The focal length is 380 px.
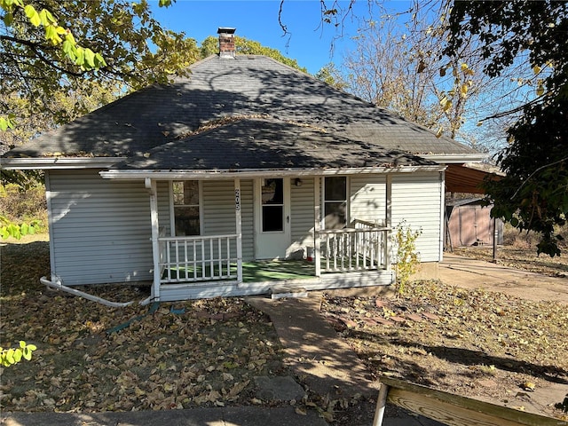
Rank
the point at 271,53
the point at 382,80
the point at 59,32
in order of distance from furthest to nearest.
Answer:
the point at 271,53, the point at 382,80, the point at 59,32

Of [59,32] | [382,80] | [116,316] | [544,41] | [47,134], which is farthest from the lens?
[382,80]

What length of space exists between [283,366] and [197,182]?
18.0 ft

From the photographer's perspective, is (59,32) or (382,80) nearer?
(59,32)

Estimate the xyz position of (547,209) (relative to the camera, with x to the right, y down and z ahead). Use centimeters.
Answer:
(219, -3, 317)

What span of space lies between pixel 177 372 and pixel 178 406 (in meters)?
0.85

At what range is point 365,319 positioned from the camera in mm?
7012

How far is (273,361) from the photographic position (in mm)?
5223

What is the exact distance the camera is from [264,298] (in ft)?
25.6

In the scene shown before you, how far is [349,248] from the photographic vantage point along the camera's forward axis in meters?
8.60

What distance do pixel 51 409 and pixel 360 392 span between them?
11.3 ft

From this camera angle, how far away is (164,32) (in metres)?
10.8

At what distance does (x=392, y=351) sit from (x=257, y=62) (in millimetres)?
10497

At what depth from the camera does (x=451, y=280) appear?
1052 cm

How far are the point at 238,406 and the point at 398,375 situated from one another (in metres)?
2.14

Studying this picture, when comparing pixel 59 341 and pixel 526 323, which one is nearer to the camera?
pixel 59 341

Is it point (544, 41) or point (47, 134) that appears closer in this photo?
point (544, 41)

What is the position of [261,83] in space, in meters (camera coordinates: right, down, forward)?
(-0.70, -4.02, 11.84)

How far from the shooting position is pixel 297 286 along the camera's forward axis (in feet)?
26.6

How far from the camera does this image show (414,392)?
2.12 meters

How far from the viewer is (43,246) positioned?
1532 cm

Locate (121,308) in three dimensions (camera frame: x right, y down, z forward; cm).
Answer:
(-324, 190, 757)

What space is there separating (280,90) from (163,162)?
569cm
